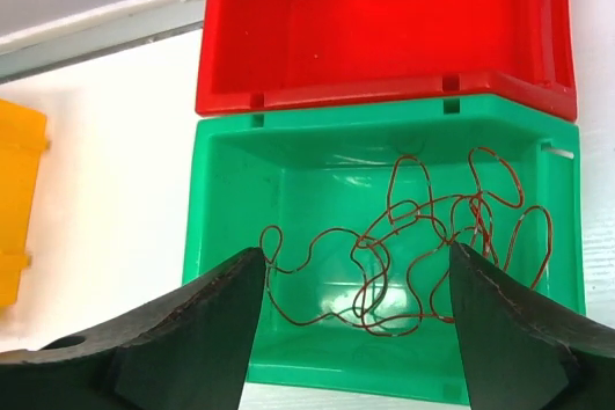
- Give me the side offset to the green plastic bin at [308, 170], measured from the fingertips. Measure in m. No need to be exact.
- left 0.03 m
- Give me the side offset to the yellow plastic bin at [23, 141], measured from the fingertips. Measure in m. No need to be exact.
- left 0.25 m
- Looking down the gripper's axis, how far ahead of the tips is the green plastic bin at [308, 170]? Measure in m. No need to be exact.
- 0.11 m
- If we only count the gripper's forward direction, how far is the yellow plastic bin at [23, 141] from the fingertips? Measure in m. No need to be exact.
- 0.16 m
